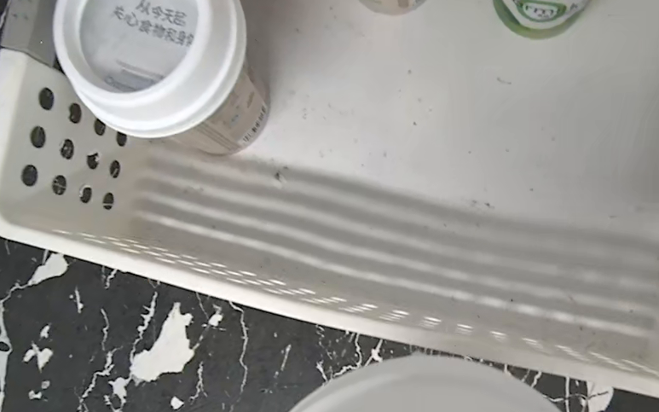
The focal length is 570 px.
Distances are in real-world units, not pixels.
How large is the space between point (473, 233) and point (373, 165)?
5.9 cm

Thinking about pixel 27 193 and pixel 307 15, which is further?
pixel 307 15

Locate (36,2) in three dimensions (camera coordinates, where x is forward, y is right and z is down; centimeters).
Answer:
(25.0, -10.7, -6.9)

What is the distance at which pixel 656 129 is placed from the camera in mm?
264

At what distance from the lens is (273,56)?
1.027 ft

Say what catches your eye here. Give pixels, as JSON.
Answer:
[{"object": "white perforated basket", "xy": [338, 296]}]

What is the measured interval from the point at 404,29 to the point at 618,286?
160mm

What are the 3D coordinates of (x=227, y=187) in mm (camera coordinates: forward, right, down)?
(308, -49, -7)

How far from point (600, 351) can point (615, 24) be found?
0.493ft

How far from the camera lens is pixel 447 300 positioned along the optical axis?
0.895 feet

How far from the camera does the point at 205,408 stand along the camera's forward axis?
0.295 metres

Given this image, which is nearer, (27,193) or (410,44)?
(27,193)

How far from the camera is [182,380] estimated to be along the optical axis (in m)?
0.300

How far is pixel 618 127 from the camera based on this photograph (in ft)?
0.879

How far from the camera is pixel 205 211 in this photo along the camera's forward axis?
30.8cm

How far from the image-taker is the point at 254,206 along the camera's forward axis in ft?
0.994

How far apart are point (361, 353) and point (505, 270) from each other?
0.267 feet

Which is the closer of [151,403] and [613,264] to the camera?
[613,264]
